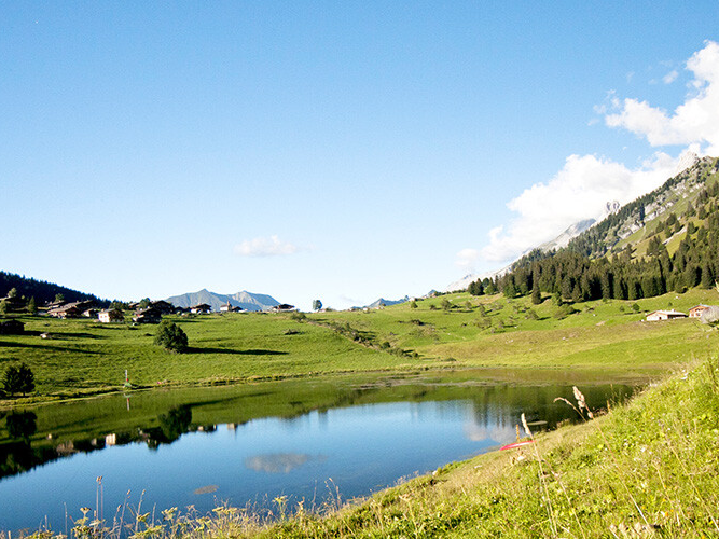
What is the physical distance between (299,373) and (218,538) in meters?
66.8

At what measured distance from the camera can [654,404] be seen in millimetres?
10984

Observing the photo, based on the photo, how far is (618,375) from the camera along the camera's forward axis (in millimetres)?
45144

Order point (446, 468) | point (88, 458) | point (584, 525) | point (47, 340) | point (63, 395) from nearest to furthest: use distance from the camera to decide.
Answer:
point (584, 525)
point (446, 468)
point (88, 458)
point (63, 395)
point (47, 340)

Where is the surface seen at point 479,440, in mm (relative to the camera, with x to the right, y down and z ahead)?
(6809, 9511, 27815)

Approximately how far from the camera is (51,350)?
3098 inches

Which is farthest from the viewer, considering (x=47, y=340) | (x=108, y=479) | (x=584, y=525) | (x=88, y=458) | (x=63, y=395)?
(x=47, y=340)

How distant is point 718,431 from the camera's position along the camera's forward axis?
7.32 meters

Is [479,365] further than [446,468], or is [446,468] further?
[479,365]

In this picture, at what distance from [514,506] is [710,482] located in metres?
2.91

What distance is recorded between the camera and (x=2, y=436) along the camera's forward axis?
133 feet

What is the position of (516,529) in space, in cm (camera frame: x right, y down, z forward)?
(198, 322, 612)

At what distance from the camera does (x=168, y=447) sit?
3361 cm

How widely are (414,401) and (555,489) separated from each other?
127 ft

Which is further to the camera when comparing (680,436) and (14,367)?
(14,367)

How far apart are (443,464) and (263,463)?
10.3 meters

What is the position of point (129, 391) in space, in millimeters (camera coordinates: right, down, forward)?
(-25700, 14117, 63247)

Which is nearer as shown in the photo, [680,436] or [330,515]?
[680,436]

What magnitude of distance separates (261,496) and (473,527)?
654 inches

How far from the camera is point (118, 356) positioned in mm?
79393

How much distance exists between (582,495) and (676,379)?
681 cm

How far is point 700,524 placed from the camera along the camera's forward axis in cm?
385

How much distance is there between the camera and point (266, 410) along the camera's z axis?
46562 mm
